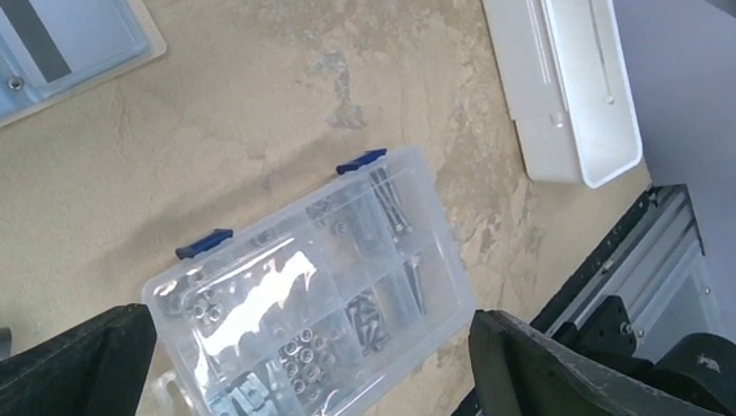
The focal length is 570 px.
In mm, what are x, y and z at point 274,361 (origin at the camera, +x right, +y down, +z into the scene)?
(-54, 88, 320)

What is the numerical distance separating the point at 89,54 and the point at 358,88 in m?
0.18

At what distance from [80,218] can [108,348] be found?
198 millimetres

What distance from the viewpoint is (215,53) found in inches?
13.41

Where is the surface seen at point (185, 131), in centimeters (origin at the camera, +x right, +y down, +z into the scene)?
(-10.7, -4.4, 32.7)

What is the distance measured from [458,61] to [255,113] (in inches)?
7.68

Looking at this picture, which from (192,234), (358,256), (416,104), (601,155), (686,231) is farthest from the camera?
(686,231)

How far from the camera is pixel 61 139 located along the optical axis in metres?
0.28

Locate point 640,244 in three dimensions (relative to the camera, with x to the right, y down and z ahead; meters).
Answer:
(0.299, 0.041, 0.636)

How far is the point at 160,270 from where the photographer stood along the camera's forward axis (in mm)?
315

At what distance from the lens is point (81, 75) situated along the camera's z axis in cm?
27.9

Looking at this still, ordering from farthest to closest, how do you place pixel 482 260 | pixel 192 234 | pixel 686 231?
pixel 686 231 → pixel 482 260 → pixel 192 234

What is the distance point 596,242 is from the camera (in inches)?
23.17

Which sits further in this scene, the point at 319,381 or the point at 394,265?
the point at 394,265

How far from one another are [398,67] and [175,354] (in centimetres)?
26.2

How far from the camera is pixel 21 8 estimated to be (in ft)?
0.87

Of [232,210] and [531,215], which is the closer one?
[232,210]

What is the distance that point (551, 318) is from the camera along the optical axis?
53.8 centimetres

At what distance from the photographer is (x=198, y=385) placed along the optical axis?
0.29m

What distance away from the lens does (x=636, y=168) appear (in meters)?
0.65

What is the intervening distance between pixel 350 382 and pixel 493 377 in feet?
0.76

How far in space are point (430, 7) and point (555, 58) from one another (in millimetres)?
105

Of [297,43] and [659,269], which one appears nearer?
[297,43]
